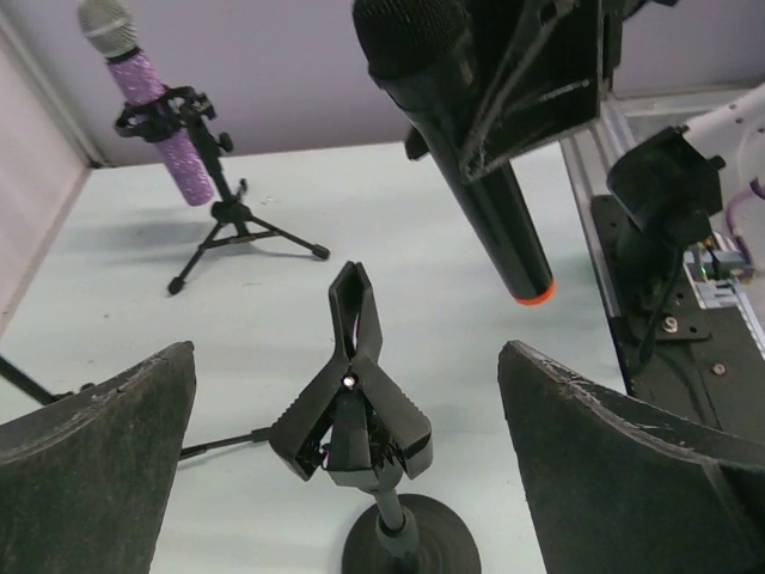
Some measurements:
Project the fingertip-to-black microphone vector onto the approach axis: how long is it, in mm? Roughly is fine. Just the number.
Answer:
134
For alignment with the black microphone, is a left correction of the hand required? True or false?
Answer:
false
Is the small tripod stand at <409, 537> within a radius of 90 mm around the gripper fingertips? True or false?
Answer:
false
